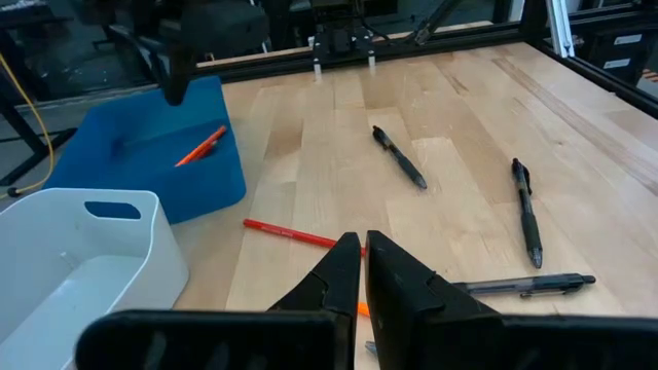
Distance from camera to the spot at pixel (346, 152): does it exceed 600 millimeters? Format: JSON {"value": false}
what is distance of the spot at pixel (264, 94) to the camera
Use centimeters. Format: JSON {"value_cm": 60.7}
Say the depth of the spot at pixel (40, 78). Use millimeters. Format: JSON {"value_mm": 3081}
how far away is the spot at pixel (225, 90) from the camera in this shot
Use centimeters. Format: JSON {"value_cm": 64.3}
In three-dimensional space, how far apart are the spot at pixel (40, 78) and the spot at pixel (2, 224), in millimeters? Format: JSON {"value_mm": 3888}
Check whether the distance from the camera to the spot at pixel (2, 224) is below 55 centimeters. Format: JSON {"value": true}
